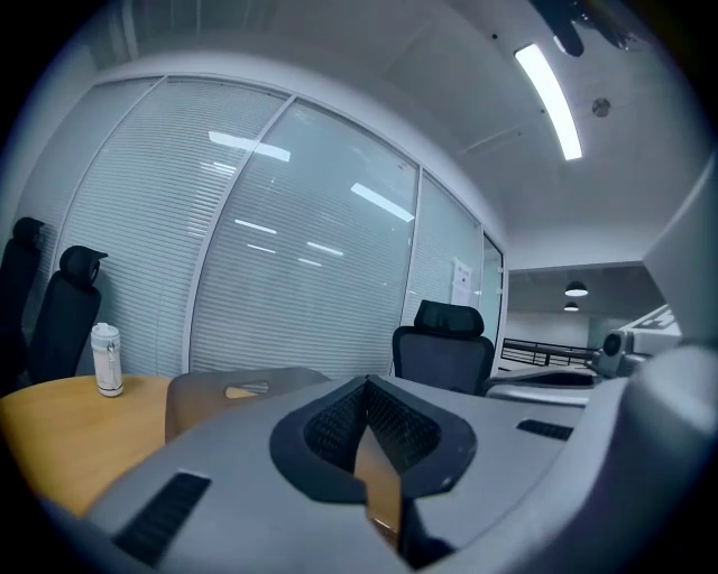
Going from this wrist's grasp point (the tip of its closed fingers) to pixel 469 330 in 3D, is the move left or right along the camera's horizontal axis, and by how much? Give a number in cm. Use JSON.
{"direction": "right", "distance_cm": 51.1}

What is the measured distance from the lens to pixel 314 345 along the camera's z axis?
2.529ft

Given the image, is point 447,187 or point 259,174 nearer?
point 259,174

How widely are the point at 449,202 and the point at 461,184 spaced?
0.45 meters

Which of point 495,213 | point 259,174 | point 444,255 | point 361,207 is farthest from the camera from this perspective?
point 495,213

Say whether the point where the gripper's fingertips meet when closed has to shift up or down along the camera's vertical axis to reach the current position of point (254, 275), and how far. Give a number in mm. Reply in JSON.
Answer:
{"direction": "up", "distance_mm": 114}

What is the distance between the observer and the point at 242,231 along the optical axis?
62.2 cm

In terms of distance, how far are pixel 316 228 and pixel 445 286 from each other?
3.436 feet

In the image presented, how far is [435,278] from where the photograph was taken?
120.2 cm

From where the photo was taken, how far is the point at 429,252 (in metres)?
1.17

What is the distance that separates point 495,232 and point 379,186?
6.378ft

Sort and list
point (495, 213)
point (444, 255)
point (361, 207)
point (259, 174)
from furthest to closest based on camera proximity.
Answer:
1. point (495, 213)
2. point (444, 255)
3. point (361, 207)
4. point (259, 174)

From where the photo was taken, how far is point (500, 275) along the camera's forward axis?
2.04m

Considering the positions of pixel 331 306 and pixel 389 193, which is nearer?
pixel 331 306

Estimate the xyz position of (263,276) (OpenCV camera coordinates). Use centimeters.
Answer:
(-42.0, -5.7, 66.6)

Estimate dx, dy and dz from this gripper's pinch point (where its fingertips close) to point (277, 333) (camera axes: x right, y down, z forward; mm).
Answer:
(-375, 142, 581)

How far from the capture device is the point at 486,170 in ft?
5.96

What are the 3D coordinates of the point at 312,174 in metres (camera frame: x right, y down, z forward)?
(-0.254, -0.607, 0.771)

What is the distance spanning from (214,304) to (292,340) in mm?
367

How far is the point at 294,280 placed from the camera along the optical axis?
0.73 metres

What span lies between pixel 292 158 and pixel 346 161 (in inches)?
12.55

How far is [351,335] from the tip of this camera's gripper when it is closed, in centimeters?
78.5

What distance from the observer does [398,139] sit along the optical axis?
3.521 ft

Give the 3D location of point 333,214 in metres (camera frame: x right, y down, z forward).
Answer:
(-0.141, -0.390, 0.829)

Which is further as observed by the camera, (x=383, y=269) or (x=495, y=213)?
(x=495, y=213)

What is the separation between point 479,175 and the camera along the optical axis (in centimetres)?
177.0

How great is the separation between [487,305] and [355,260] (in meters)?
1.83
